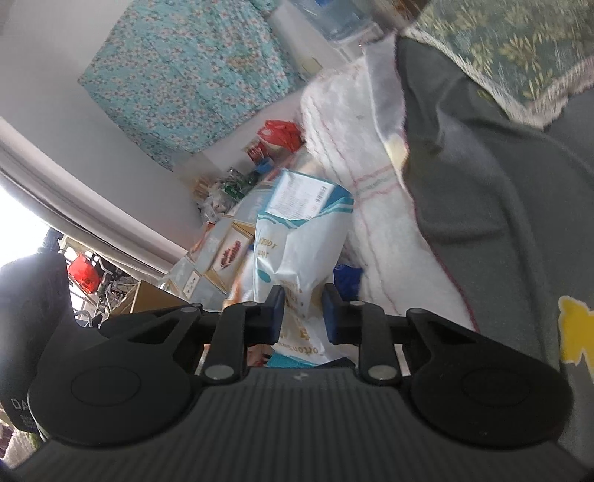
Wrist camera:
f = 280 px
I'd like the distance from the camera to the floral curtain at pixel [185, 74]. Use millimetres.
Its depth is about 1454 mm.
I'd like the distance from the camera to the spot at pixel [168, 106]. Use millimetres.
Its depth is about 1612 mm.
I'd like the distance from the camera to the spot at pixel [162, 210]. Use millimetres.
Its depth is about 1851 mm.
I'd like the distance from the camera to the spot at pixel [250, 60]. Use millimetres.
Its depth is about 1413 mm.
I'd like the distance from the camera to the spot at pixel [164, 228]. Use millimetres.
Its depth is about 1804 mm.
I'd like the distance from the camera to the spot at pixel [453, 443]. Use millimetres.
Its depth is about 34 mm.
